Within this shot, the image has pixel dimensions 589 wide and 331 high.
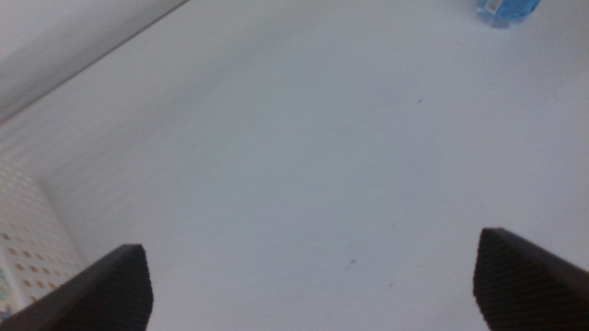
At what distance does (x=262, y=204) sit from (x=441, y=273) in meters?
0.197

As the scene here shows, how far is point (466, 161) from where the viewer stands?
44.4 centimetres

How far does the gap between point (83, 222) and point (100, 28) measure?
0.892 ft

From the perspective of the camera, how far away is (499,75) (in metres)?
0.467

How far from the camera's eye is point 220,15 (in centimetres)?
54.0

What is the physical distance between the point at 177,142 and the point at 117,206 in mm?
98

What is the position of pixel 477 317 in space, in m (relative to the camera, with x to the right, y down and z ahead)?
(0.170, 0.144, 0.400)

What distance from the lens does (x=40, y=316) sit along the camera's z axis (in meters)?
0.080

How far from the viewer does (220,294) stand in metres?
0.437

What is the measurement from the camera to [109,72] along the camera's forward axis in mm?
531

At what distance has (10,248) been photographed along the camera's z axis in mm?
331

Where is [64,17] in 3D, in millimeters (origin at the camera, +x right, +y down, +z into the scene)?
(-295, -189, 527)

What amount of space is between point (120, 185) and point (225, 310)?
0.189 metres

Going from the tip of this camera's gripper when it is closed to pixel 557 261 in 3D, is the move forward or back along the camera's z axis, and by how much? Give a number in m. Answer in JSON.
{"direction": "back", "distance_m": 0.026}

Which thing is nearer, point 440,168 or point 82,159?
point 440,168

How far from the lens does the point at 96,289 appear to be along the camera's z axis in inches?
3.62

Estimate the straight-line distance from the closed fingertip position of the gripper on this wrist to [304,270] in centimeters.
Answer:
32.4

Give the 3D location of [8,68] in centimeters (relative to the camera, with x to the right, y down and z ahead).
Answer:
(-36.7, -12.6, 52.7)

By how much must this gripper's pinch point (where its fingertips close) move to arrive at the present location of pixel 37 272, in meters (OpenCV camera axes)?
(-0.220, 0.059, 0.227)

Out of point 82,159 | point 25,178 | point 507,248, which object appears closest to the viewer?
point 507,248

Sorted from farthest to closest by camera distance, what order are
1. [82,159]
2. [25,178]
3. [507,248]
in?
[82,159] → [25,178] → [507,248]

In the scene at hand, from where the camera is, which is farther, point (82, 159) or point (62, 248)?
point (82, 159)

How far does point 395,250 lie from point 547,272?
0.348 meters

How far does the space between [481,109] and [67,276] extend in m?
0.455

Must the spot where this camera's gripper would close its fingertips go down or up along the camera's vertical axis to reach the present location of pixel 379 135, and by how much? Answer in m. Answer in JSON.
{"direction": "up", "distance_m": 0.064}

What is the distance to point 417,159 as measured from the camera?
45.1cm

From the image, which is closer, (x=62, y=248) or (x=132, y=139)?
(x=62, y=248)
